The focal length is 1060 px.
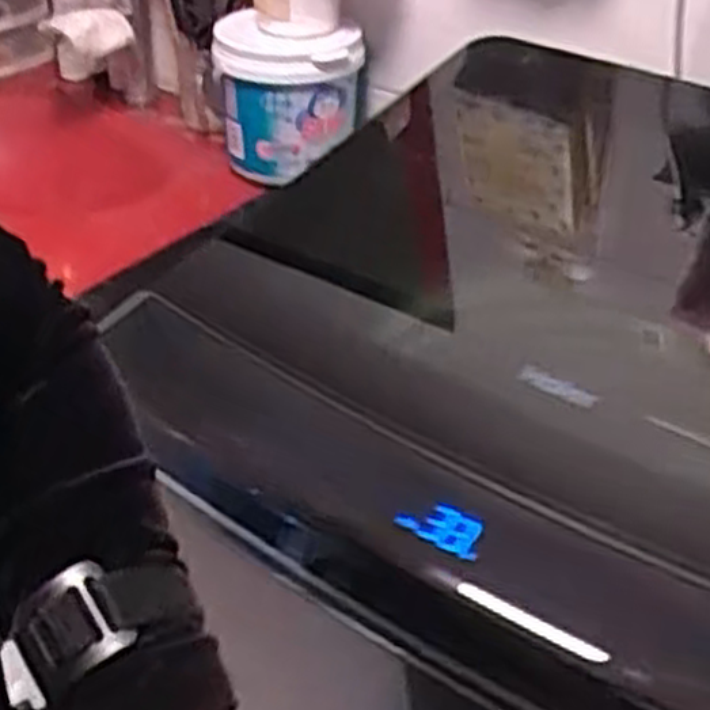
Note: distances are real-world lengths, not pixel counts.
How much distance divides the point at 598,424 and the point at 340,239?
0.505 metres

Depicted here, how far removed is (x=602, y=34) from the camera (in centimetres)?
115.3

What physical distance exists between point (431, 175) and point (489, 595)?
0.930 metres

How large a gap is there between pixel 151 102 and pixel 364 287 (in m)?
0.497

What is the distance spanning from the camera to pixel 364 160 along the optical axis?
1510mm

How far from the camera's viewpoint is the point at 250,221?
187.7 cm

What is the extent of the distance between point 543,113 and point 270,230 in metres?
0.791

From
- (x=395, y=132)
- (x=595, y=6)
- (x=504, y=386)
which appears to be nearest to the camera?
(x=595, y=6)

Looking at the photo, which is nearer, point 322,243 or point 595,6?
point 595,6

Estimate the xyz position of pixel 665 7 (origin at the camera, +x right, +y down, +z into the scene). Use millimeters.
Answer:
(325, -363, 1094)

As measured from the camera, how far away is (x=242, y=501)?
644mm

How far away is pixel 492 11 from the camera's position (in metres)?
1.257

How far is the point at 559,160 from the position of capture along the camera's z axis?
3.941 ft

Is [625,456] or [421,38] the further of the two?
[625,456]

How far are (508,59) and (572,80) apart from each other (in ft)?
0.247

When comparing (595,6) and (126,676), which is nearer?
(126,676)

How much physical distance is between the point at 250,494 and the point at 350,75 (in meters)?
0.781

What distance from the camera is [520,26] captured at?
48.41 inches

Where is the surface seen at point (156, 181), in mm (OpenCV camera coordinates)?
(-291, -255, 1545)

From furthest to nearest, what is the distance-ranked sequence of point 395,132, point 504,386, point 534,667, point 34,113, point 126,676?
point 504,386 > point 34,113 > point 395,132 > point 534,667 > point 126,676

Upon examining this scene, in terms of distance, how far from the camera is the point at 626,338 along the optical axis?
1.530 m

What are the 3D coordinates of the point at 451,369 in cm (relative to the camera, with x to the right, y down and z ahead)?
(16.4, 2.4, 182.3)

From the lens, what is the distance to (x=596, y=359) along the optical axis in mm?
1603
